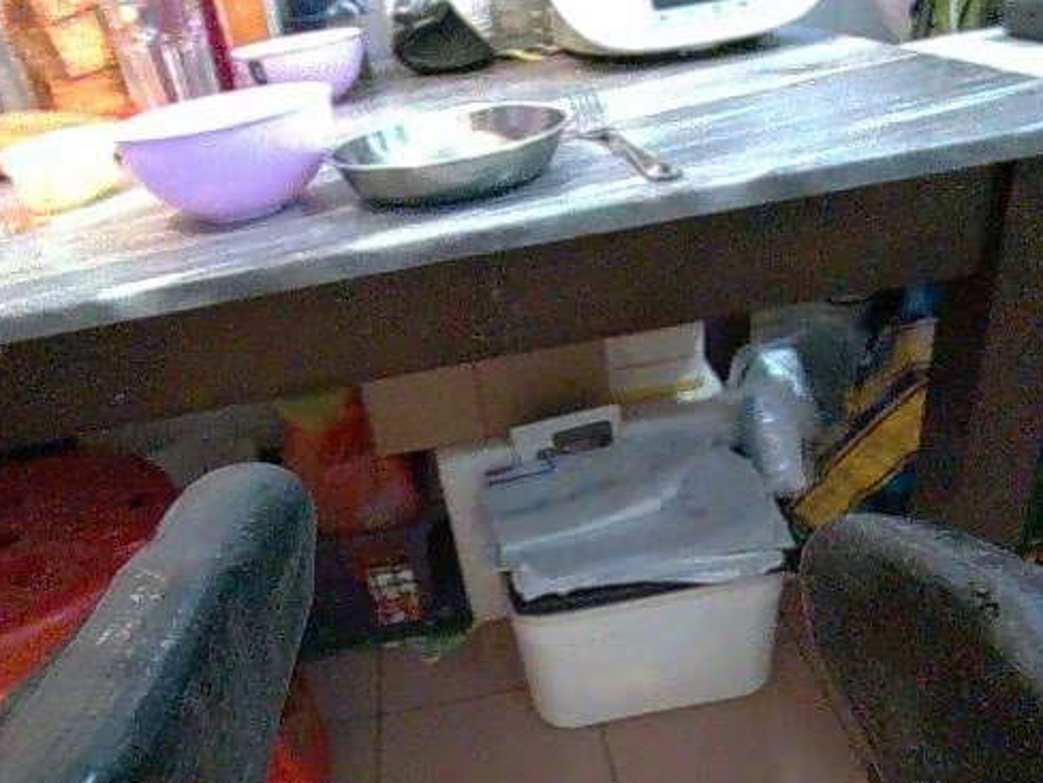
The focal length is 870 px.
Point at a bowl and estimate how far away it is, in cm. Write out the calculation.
Pixel: (229, 157)
Edge pixels: (136, 174), (327, 139)
Span in pixels = √((327 − 136)² + (174 − 139)²) = 194 px
True span ≈ 11.7 cm
Distance from the camera = focal length × true span ÷ span in pixels = 870 × 11.7 ÷ 194 = 52.5 cm
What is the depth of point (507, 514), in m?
1.00
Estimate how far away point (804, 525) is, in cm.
112.9
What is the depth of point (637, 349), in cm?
109.3
